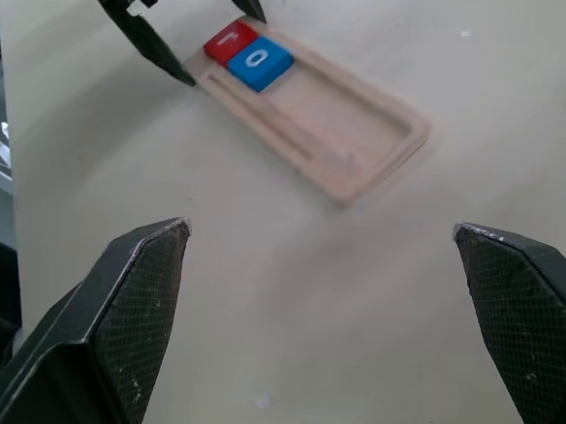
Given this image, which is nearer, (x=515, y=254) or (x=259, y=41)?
(x=515, y=254)

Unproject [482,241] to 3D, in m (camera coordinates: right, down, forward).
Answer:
(0.046, 0.007, 0.088)

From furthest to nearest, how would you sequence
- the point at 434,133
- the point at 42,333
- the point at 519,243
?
1. the point at 434,133
2. the point at 519,243
3. the point at 42,333

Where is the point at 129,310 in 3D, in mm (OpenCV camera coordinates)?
(-26, 17, 66)

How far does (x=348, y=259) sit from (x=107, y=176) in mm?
177

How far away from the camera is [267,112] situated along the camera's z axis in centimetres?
23.0

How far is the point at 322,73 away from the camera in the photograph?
0.232 metres

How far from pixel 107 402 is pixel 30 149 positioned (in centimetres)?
31.5

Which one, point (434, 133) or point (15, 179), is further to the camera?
point (15, 179)

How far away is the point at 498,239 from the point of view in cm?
8.2

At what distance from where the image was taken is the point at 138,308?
0.226 feet

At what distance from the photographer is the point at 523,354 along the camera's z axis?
0.071m

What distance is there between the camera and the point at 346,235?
6.64 inches

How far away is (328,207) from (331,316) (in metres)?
0.052

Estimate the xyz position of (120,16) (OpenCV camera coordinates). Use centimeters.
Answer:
(-10.8, -13.0, 25.4)

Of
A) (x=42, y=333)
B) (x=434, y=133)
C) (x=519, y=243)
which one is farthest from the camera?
(x=434, y=133)

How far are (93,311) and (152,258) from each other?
0.061 ft

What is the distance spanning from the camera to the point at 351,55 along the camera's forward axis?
0.763 ft

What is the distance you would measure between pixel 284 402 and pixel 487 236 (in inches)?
3.77

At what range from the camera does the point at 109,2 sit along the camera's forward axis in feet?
0.828

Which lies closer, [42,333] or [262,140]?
[42,333]

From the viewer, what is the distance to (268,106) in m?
0.232
